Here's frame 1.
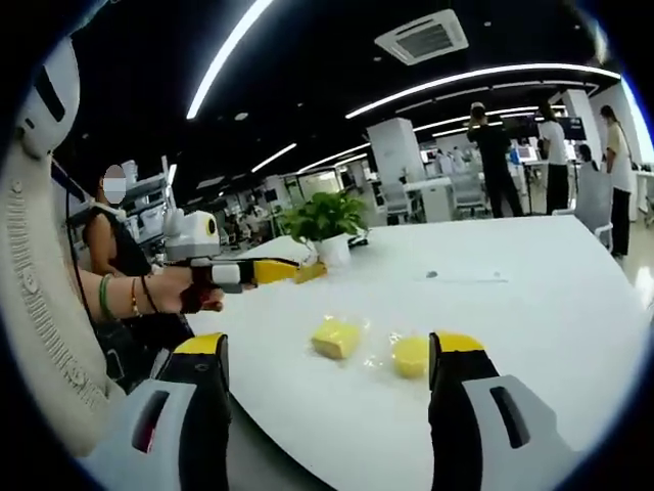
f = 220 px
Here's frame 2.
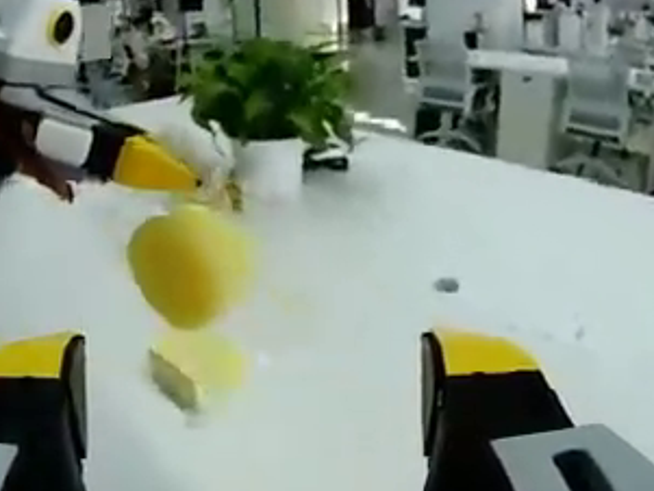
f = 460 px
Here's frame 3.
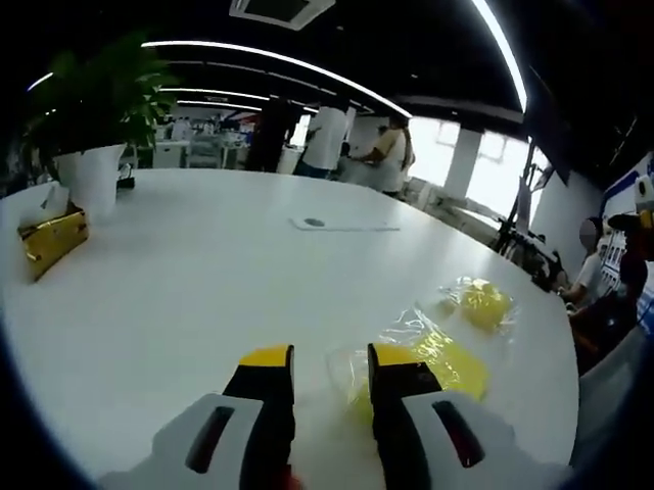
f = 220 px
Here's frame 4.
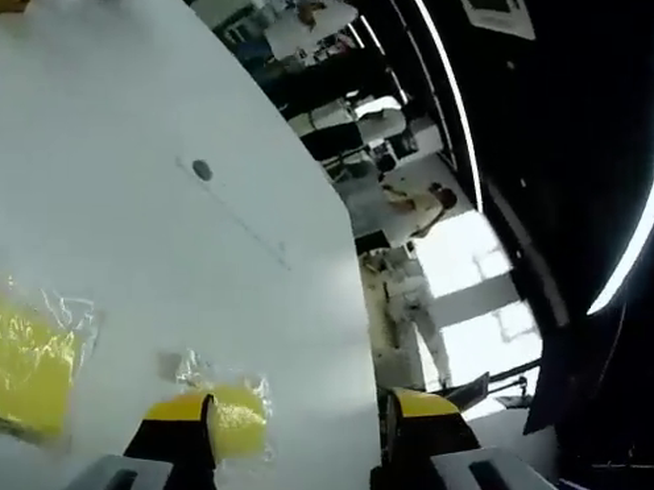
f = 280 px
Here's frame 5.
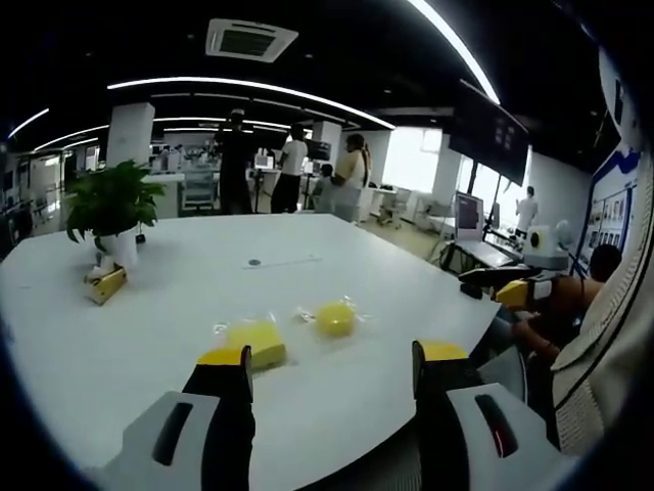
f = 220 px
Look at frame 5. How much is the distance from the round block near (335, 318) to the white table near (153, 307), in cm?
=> 43.0 cm
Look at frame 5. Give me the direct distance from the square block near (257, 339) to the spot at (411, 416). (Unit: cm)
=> 29.5 cm
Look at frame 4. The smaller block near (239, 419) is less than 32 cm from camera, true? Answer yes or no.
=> Yes
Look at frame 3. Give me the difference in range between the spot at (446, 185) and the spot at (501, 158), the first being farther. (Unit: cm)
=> 111.5 cm
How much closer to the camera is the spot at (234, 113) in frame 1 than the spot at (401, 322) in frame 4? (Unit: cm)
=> 172.4 cm
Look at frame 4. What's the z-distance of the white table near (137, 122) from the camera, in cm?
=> 28.2 cm
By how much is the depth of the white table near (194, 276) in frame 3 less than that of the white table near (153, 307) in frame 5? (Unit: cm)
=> 16.6 cm
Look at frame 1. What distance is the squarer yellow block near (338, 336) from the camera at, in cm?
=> 41.9 cm
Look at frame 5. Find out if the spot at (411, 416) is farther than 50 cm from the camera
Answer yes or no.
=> No
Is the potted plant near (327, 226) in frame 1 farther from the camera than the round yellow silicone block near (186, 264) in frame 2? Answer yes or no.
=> Yes
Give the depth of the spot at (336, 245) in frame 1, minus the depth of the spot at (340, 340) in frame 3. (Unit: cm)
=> 73.4 cm
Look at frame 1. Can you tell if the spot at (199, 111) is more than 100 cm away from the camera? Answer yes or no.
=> Yes
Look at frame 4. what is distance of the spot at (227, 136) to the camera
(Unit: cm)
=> 49.5 cm
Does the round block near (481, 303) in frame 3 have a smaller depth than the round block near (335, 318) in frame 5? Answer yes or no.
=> Yes
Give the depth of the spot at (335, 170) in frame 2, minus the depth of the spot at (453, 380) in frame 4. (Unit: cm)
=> -275.6 cm
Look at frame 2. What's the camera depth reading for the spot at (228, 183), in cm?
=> 86.7 cm
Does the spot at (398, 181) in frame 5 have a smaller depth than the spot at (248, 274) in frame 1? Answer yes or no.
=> No
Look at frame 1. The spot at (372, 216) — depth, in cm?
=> 487.8 cm
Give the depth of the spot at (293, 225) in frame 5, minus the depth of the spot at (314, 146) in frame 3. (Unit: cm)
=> -100.3 cm
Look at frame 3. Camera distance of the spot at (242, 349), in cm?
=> 14.3 cm
